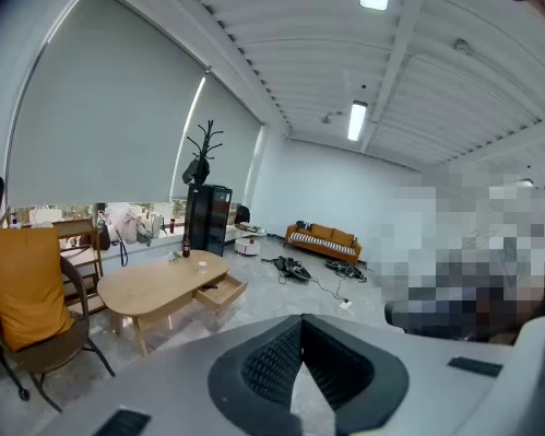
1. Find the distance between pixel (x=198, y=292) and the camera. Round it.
1.01 metres from the camera.
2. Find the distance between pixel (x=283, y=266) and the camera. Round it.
2.52 metres from the camera.
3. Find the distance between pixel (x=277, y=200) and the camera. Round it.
4.34 metres from the camera.
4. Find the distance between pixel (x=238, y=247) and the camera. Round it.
2.83 metres from the camera.
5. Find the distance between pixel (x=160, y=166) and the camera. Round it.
1.76 metres from the camera.
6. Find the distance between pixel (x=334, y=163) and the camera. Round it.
3.82 metres from the camera.
